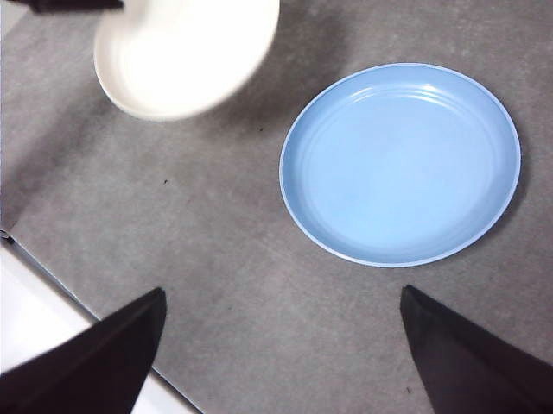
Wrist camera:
Query: What's the camera's distance to pixel [506, 245]? [m]
Result: 0.307 metres.
Query: What's the camera's distance to pixel [185, 219]? [m]
Result: 0.408 metres.
Query: What's the camera's distance to pixel [473, 230]? [m]
Result: 0.302 metres.
